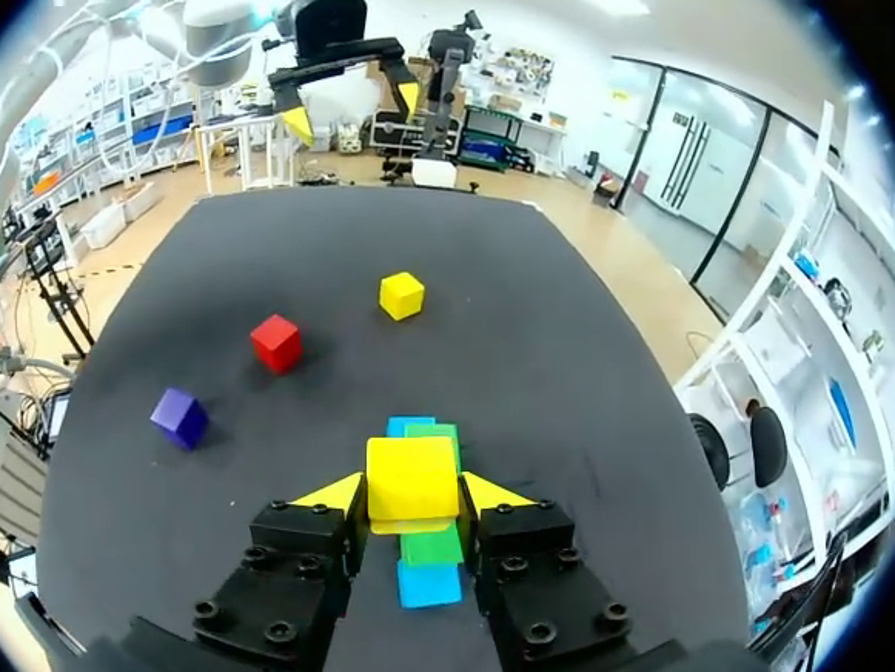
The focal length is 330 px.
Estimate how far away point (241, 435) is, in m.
0.208
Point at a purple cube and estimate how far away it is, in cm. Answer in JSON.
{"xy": [184, 420], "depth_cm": 17.8}
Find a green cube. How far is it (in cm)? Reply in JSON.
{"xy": [436, 547], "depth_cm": 14.4}
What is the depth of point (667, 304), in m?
2.009
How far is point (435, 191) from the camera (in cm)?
54.7
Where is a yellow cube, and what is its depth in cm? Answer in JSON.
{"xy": [402, 293], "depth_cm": 29.4}
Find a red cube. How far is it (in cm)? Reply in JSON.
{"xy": [276, 339], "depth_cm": 23.6}
